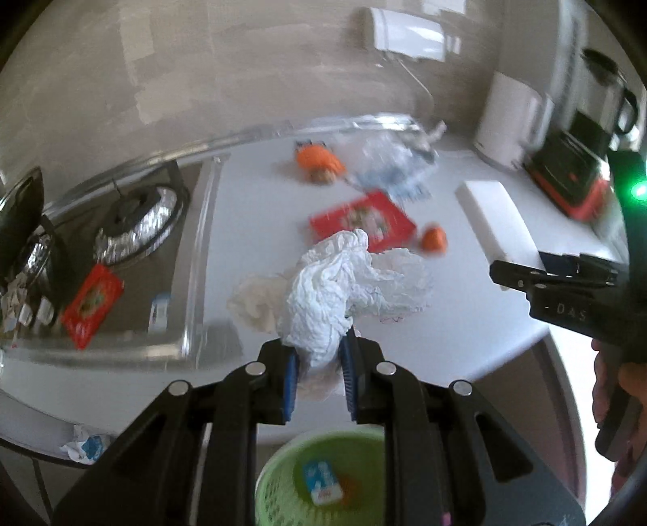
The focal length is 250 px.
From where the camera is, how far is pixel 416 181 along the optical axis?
40.0 cm

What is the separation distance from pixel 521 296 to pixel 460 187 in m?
0.200

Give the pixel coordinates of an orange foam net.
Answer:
(319, 160)

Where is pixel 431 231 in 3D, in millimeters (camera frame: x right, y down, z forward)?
(138, -40, 286)

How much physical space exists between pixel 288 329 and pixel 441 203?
372mm

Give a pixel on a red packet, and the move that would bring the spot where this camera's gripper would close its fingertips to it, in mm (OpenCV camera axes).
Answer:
(364, 218), offset (57, -93, 183)

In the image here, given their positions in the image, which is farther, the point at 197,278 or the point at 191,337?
the point at 197,278

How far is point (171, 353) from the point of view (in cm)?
21.4

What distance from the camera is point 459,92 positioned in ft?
1.651

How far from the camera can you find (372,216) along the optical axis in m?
0.316

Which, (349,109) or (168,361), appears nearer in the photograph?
(168,361)

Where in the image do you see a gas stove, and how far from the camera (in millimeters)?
(137, 218), 304 millimeters

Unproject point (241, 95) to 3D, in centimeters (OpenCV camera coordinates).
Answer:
(-17.4, -37.3, 44.2)

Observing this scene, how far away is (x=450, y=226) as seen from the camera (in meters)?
0.336

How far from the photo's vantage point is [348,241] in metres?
0.124

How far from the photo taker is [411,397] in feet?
0.203

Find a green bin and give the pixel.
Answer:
[282, 481]

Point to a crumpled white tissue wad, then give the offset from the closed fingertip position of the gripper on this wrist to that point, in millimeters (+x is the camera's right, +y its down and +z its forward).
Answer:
(344, 291), offset (11, -22, -22)

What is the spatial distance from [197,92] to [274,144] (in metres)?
0.224

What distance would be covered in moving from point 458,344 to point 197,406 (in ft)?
0.820

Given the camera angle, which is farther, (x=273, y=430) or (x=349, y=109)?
(x=349, y=109)

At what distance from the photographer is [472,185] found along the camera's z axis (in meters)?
0.182

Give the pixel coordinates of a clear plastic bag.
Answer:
[384,158]
